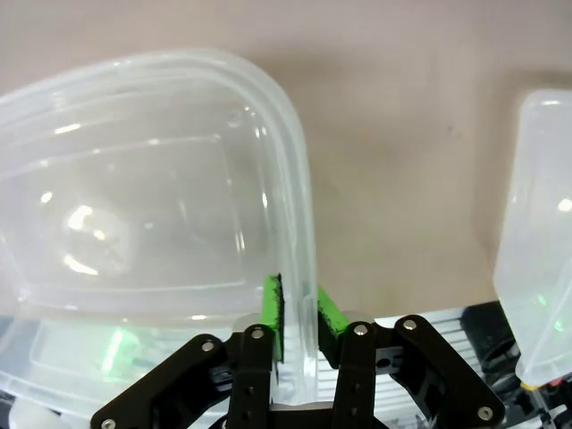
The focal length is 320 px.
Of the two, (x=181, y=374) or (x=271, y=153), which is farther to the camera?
(x=271, y=153)

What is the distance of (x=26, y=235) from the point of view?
21.6 centimetres

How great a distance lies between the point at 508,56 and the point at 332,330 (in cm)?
19.3

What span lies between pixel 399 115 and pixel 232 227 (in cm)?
12.5

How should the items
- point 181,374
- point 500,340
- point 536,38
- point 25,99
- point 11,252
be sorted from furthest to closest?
point 500,340 > point 11,252 > point 25,99 > point 536,38 > point 181,374

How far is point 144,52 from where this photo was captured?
0.16 metres

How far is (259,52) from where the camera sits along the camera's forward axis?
16.0cm

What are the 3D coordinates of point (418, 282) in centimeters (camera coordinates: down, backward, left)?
(4.8, -23.4, -10.2)

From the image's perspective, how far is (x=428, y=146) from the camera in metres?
0.18

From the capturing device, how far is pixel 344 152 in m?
0.19

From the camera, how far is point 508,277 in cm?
23.3

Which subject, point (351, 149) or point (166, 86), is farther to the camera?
point (351, 149)

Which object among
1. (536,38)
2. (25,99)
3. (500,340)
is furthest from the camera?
(500,340)

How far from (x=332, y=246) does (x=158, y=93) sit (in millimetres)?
147

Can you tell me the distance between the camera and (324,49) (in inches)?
6.27

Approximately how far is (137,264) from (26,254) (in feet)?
0.41

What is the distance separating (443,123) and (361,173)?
0.06 meters

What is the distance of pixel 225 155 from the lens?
7.29 inches

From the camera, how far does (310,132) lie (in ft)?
0.60

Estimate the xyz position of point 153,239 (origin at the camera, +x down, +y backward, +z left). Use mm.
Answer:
(13, -214, 93)

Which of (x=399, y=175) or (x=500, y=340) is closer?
(x=399, y=175)

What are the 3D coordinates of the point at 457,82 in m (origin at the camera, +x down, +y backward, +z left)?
(-0.083, -0.164, -0.102)

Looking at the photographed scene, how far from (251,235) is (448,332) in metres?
0.42
